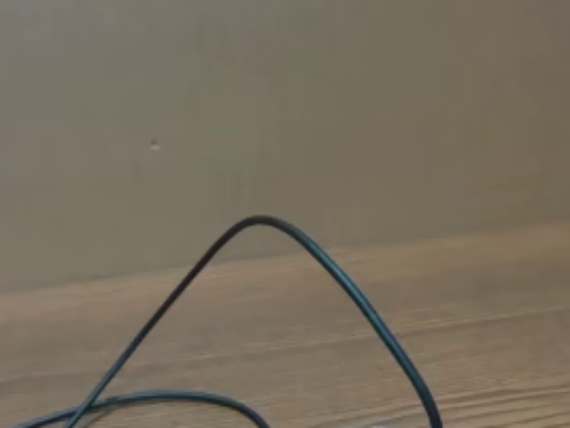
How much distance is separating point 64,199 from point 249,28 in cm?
21.2

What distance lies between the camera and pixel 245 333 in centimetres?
50.9

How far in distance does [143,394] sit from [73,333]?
11.7 cm

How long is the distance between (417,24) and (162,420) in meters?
0.391

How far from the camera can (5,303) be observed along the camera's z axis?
1.920 ft

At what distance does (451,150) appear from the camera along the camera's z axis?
643 millimetres

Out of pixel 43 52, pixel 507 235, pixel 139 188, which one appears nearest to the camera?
pixel 43 52

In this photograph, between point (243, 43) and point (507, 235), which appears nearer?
point (243, 43)

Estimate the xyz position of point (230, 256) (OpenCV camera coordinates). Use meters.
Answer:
(-0.050, 0.040, 0.639)

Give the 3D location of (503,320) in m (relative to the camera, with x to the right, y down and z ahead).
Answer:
(0.160, 0.078, 0.499)

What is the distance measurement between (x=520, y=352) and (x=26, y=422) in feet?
1.068

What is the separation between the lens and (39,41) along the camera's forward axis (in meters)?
0.561

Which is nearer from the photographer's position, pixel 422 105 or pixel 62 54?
pixel 62 54

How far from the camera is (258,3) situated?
57.7 centimetres

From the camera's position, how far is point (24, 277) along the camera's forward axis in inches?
24.16

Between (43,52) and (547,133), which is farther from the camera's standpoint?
(547,133)

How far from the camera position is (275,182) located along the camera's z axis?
624mm

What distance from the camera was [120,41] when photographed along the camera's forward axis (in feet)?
1.869

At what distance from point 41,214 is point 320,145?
0.249m

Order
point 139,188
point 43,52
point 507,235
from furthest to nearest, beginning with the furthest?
1. point 507,235
2. point 139,188
3. point 43,52

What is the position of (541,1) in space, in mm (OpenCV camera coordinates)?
(223, -184, 613)

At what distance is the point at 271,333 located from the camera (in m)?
0.506

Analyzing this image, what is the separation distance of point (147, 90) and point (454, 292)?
30.0 centimetres
